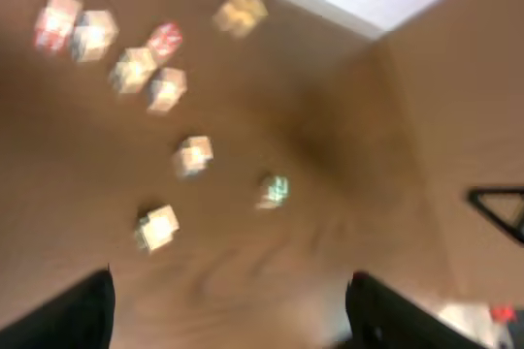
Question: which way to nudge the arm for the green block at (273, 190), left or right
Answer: right

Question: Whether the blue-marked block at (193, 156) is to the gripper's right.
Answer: nope

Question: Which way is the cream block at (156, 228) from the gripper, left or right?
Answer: left

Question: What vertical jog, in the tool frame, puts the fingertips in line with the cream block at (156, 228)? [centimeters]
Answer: down 13.8 cm

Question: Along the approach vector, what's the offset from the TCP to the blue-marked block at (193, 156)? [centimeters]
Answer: 32.1 cm

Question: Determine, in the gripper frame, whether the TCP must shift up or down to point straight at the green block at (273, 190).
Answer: down

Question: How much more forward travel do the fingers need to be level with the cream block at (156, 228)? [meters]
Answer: 0.221 m

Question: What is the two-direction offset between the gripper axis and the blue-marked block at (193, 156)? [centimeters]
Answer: left 5.1 cm, down 9.2 cm

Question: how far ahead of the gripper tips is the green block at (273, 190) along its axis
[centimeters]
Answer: 38.4 cm

